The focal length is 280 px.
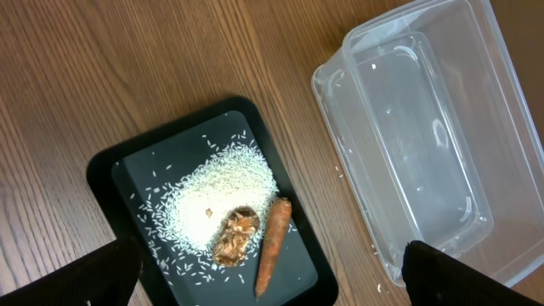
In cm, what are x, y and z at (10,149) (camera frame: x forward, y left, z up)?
(28.6, 27.5, 0.5)

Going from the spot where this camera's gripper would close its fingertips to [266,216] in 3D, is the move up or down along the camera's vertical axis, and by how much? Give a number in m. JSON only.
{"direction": "down", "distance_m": 0.043}

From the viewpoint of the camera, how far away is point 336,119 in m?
0.361

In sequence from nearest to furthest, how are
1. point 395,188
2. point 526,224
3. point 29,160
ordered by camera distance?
point 395,188
point 29,160
point 526,224

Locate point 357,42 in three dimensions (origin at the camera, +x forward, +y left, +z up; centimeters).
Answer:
(28.2, -8.6, 11.5)

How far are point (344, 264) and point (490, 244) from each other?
0.824 feet

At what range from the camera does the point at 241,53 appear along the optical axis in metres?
0.344

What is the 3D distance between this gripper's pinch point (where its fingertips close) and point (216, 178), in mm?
245

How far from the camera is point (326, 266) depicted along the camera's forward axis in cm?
35.5

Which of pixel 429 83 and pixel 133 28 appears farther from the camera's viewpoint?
pixel 429 83

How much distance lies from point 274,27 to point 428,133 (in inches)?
10.33

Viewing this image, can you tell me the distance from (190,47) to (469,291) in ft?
1.124

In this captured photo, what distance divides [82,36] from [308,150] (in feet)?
0.960

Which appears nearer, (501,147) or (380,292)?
(501,147)

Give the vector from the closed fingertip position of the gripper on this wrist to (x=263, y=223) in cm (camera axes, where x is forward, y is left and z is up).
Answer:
(24.2, 1.2, -5.0)

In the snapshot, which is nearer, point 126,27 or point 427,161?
point 126,27

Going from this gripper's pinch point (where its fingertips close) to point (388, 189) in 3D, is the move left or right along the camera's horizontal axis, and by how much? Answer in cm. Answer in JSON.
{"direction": "right", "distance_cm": 11.8}

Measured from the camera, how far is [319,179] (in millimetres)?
362

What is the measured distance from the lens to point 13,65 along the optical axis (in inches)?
11.33

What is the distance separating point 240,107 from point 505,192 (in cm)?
36.9

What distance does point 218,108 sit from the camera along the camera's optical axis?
1.085 ft

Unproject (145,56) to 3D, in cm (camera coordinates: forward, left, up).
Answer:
(31.8, 14.8, 11.3)

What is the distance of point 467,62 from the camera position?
343 millimetres

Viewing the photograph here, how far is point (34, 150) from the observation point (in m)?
0.291

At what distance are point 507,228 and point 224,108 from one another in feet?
1.396

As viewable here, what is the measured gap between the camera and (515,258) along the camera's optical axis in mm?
322

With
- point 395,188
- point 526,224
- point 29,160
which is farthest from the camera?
point 526,224
